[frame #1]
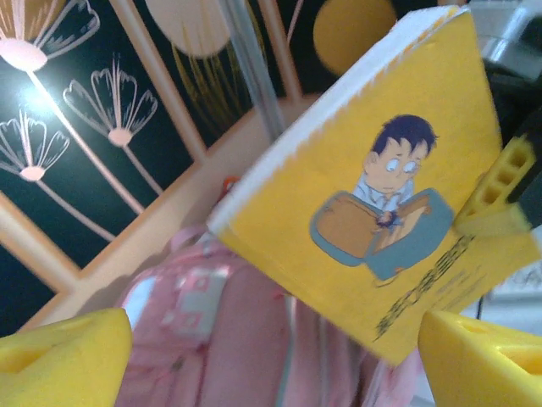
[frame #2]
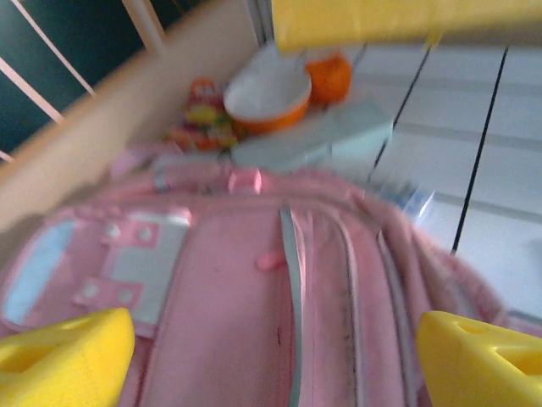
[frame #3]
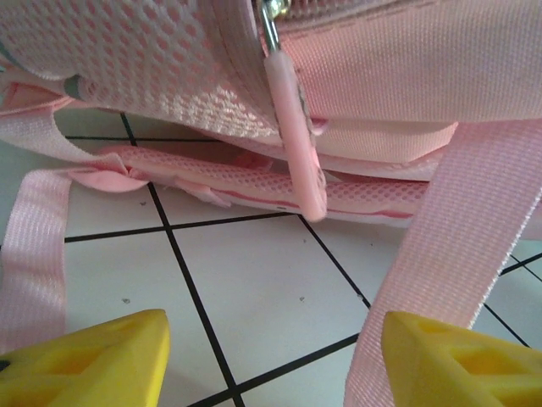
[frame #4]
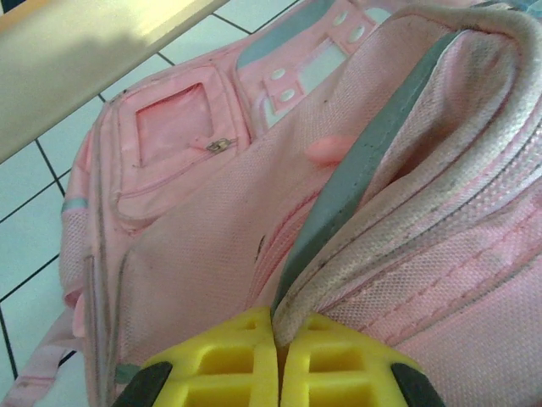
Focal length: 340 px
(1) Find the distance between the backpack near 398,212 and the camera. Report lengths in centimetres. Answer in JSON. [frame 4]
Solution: {"estimate_cm": 8.1}
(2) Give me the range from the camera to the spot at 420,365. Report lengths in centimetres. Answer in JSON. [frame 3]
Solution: {"estimate_cm": 7.2}
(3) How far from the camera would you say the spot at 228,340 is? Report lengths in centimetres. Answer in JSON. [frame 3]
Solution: {"estimate_cm": 15.9}
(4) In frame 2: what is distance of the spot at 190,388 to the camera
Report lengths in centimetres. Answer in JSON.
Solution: {"estimate_cm": 22.3}
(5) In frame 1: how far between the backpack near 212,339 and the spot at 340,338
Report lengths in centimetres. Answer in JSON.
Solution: {"estimate_cm": 16.5}
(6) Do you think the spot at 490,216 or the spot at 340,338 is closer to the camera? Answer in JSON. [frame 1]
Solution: {"estimate": "spot at 490,216"}
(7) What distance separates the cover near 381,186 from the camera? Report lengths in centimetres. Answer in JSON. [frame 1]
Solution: {"estimate_cm": 17.2}
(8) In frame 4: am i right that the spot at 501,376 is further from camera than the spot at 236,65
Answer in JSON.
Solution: {"estimate": false}
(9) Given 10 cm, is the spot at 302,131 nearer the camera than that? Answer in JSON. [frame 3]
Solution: {"estimate": true}
